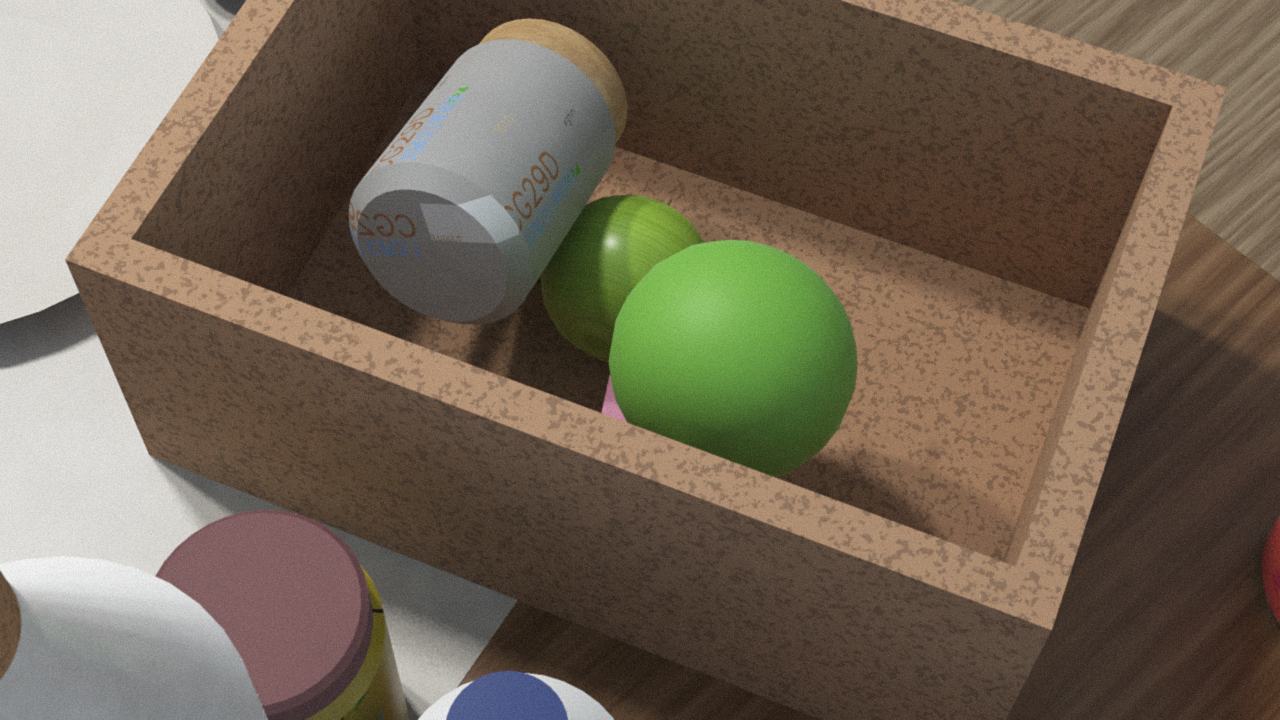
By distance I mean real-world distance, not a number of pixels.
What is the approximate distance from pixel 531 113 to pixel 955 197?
16.1cm

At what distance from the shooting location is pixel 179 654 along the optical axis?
1.141ft

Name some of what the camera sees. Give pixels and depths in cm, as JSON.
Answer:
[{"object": "jar", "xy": [294, 615], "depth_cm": 51.1}]

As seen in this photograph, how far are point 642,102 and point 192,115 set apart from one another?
0.594 ft

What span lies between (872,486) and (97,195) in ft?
1.006

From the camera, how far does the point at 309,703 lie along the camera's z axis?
1.648ft

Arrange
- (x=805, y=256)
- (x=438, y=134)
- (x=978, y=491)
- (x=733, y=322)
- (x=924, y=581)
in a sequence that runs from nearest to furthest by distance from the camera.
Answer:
(x=924, y=581), (x=733, y=322), (x=438, y=134), (x=978, y=491), (x=805, y=256)

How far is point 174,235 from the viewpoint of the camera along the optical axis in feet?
1.908

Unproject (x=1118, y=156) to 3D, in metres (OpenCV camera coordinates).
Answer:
(0.157, -0.067, 0.617)

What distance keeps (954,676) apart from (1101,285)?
175mm

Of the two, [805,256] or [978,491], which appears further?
[805,256]

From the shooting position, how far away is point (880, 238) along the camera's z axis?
0.703m

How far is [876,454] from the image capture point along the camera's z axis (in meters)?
0.655

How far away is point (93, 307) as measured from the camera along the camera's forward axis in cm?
57.1

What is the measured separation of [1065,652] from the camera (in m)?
0.621

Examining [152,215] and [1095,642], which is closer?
[152,215]

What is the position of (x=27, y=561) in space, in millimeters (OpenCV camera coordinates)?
(-117, 39, 359)

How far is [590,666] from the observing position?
0.616 m
